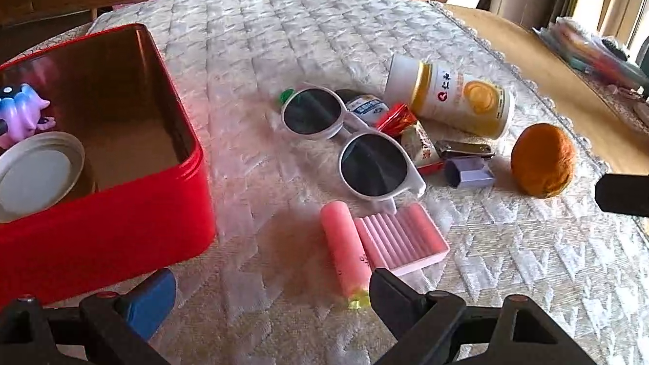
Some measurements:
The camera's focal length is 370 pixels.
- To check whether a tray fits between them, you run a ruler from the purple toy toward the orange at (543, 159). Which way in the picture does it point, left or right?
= right
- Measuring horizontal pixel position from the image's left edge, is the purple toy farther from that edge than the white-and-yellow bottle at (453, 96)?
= no
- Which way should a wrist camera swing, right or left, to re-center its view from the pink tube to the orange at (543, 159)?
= right
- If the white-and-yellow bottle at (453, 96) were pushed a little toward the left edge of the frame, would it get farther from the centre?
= no
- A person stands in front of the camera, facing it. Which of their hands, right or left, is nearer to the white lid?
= right
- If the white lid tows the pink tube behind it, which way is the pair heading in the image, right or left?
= left
